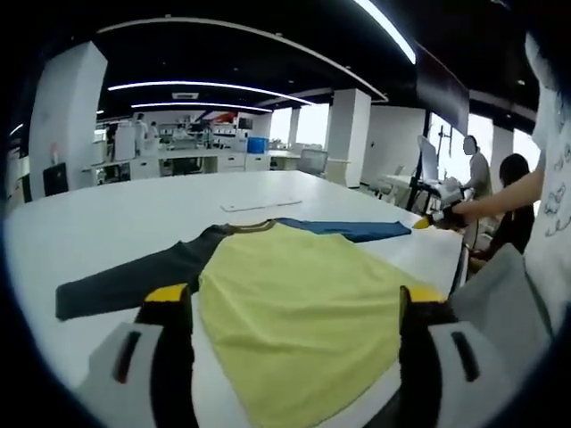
Can you tell if the large white desk at x=134, y=218 is closer to the camera than the spot at pixel x=413, y=147? Yep
distance from camera to the spot at pixel x=310, y=93 in m? 4.94 m
Looking at this photo, what's the depth of the blue sleeve at x=352, y=230 in m? 0.51 m
How much deeper does the spot at pixel x=257, y=107 sit in the image than the spot at pixel x=273, y=187 in m? 5.25 m
What is the distance between the camera and the spot at pixel x=393, y=138 in m? 4.41 m
how far away is the spot at pixel x=253, y=332 from the camera in this shot
Answer in m. 0.19 m
distance camera the spot at pixel x=390, y=152
Answer in m. 4.53 m
